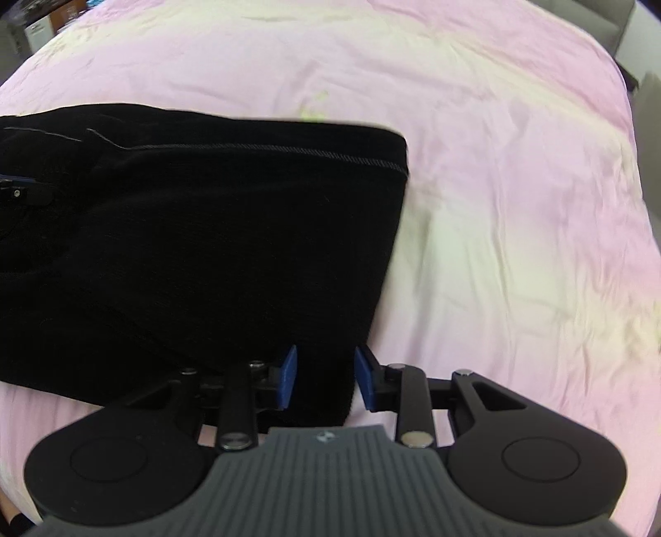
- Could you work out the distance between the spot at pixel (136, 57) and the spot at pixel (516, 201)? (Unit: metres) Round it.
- Roughly 0.58 m in a straight line.
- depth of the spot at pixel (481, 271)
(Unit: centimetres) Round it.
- That's 21 cm.
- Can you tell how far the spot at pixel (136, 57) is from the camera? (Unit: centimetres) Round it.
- Around 33 cm.
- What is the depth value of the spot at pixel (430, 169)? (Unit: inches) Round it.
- Close to 10 in.
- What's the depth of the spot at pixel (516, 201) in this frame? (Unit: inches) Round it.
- I'd estimate 10 in.
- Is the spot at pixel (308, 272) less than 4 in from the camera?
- no
